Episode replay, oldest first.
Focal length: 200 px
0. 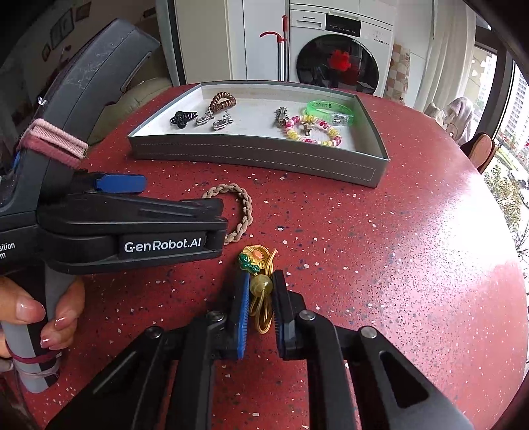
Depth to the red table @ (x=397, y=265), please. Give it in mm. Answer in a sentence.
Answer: The camera is separated from the red table @ (x=397, y=265) by 131 millimeters.
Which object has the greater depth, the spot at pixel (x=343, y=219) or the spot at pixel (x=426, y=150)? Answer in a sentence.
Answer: Of the spot at pixel (x=343, y=219) and the spot at pixel (x=426, y=150), the one sitting further away is the spot at pixel (x=426, y=150).
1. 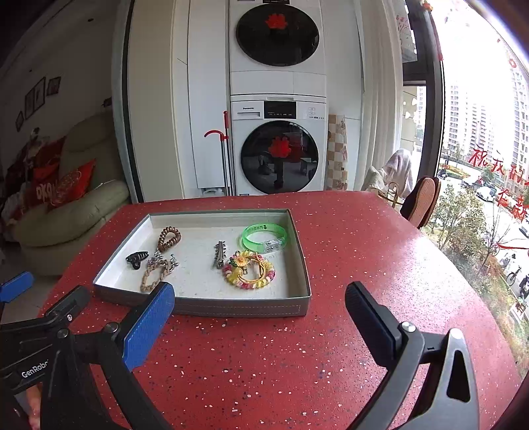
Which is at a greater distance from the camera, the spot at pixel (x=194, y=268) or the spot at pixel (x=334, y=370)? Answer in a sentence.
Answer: When the spot at pixel (x=194, y=268) and the spot at pixel (x=334, y=370) are compared by camera distance, the farther is the spot at pixel (x=194, y=268).
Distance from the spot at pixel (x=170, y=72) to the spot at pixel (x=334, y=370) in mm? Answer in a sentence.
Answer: The distance from the spot at pixel (x=334, y=370) to the spot at pixel (x=170, y=72) is 1145 millimeters.
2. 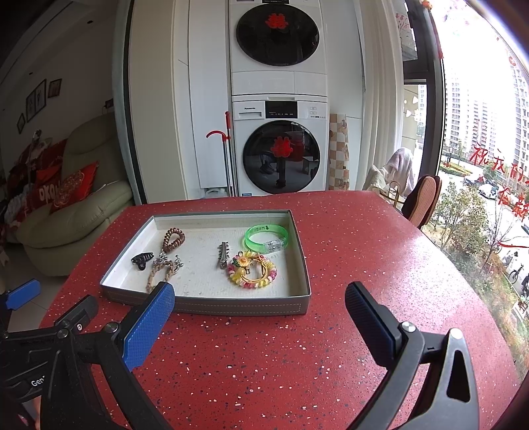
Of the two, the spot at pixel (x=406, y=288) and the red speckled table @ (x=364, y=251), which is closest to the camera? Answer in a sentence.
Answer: Between the red speckled table @ (x=364, y=251) and the spot at pixel (x=406, y=288), the nearer to the camera turns out to be the spot at pixel (x=406, y=288).
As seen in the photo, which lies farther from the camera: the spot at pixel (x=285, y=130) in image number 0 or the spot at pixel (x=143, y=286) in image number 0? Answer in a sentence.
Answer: As for the spot at pixel (x=285, y=130) in image number 0 and the spot at pixel (x=143, y=286) in image number 0, the farther away is the spot at pixel (x=285, y=130) in image number 0.
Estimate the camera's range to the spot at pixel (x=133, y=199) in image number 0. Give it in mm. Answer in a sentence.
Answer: The spot at pixel (x=133, y=199) in image number 0 lies at roughly 76 millimeters from the camera.
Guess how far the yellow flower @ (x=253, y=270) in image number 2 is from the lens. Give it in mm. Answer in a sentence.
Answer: The camera sees the yellow flower @ (x=253, y=270) in image number 2 at a depth of 294 millimeters.
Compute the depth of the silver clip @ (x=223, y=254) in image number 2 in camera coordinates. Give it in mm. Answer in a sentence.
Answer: Looking through the camera, the silver clip @ (x=223, y=254) in image number 2 is about 315 millimeters away.
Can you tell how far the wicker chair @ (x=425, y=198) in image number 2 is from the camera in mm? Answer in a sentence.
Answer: The distance between the lens and the wicker chair @ (x=425, y=198) in image number 2 is 607 millimeters.
